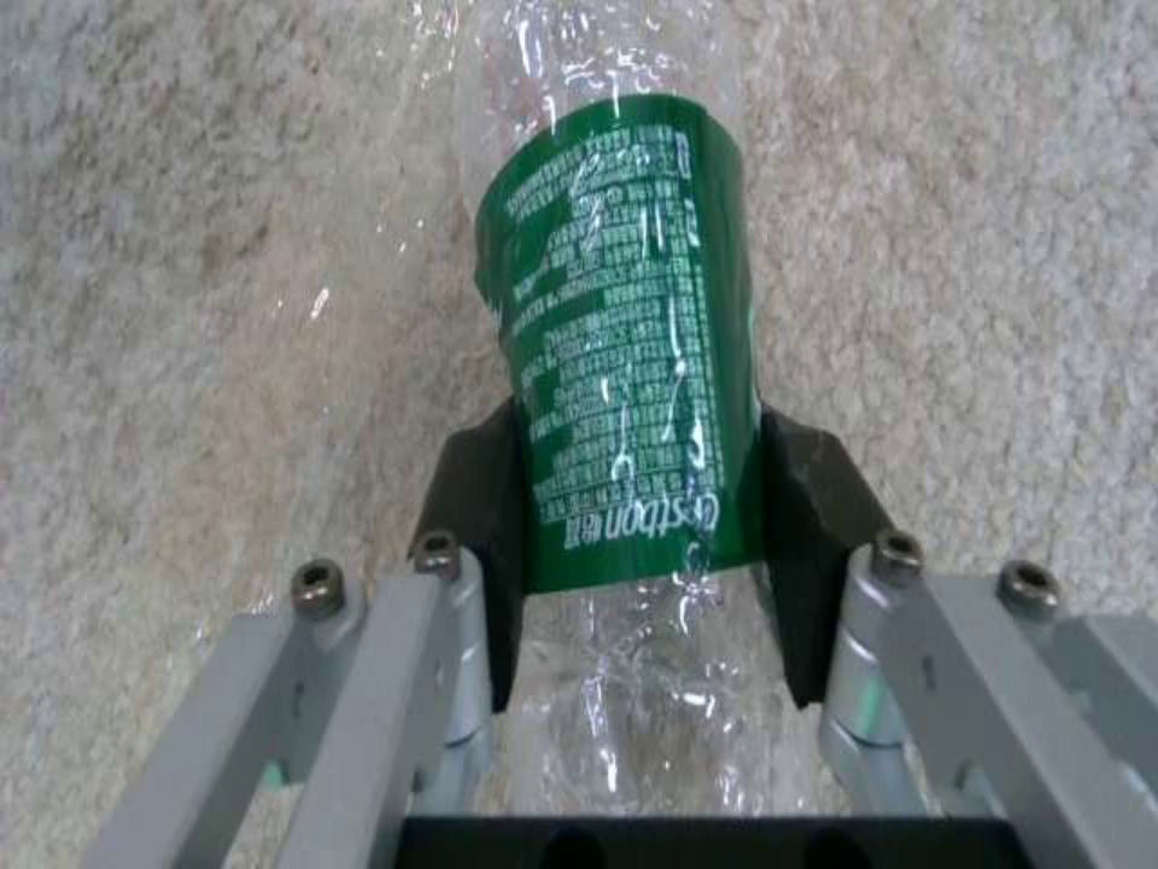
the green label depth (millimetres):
105
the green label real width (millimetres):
48
